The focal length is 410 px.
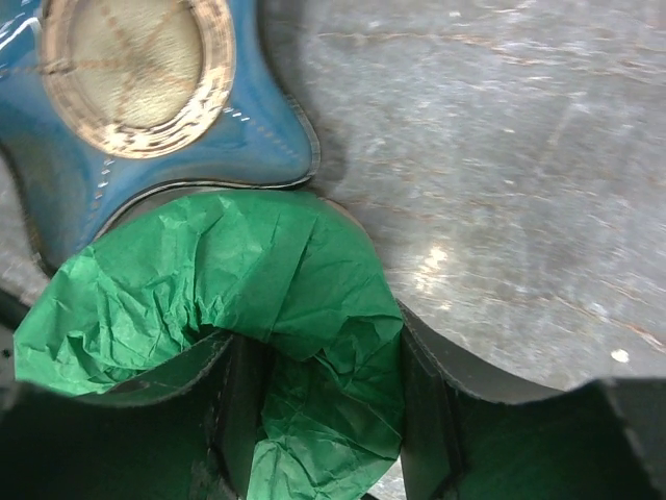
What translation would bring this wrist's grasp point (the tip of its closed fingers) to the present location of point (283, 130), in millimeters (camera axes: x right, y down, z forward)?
(-20, -76, 39)

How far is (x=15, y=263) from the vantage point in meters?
0.246

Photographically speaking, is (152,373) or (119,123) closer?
(152,373)

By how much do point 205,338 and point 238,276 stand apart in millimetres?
18

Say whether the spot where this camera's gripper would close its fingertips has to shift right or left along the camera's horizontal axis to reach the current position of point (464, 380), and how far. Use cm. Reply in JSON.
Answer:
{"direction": "right", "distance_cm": 2.7}

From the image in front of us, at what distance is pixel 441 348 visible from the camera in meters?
0.097

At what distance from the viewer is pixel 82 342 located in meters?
0.116

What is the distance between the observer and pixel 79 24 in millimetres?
209

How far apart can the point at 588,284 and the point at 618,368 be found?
50 millimetres

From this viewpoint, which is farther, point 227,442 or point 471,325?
point 471,325

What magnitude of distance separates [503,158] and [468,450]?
179 mm

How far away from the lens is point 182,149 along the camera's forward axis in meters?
0.213

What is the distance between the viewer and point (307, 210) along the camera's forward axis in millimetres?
117

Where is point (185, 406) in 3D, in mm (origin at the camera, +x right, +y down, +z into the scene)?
(-22, 24, 62)

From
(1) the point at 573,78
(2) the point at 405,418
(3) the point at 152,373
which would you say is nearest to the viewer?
(3) the point at 152,373

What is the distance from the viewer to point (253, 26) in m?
0.180

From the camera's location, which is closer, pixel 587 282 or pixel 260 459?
pixel 260 459

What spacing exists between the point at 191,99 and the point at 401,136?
11.0 cm

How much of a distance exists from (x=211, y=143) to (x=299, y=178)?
0.195ft

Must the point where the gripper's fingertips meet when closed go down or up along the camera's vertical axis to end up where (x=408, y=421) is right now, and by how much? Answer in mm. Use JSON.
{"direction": "down", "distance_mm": 24}

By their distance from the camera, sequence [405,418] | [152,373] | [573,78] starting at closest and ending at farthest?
[152,373], [405,418], [573,78]

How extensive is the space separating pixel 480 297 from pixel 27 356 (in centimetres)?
19.8

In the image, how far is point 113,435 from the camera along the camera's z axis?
4.7cm

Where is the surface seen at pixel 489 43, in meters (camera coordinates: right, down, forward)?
(0.078, -0.102, 0.199)

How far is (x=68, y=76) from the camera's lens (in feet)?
0.699

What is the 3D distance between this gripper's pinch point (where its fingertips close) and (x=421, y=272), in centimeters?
8.9

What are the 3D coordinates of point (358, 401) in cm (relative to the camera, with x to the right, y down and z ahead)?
(0.8, 4.2, 11.3)
